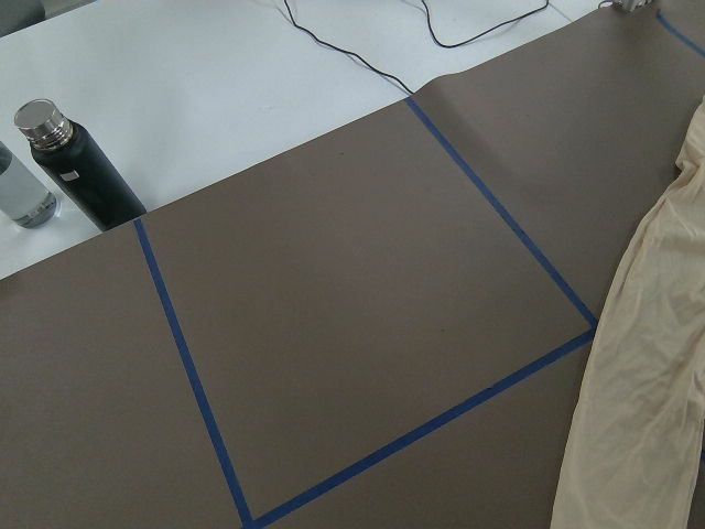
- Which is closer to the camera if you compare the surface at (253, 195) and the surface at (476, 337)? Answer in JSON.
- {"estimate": "surface at (476, 337)"}
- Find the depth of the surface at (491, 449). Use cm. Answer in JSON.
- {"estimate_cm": 49.1}
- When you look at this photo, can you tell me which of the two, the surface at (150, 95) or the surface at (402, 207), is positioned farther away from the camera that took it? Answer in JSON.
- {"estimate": "surface at (150, 95)"}
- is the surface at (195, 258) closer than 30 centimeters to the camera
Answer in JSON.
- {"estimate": false}
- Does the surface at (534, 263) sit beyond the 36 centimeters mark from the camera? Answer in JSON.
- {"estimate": true}
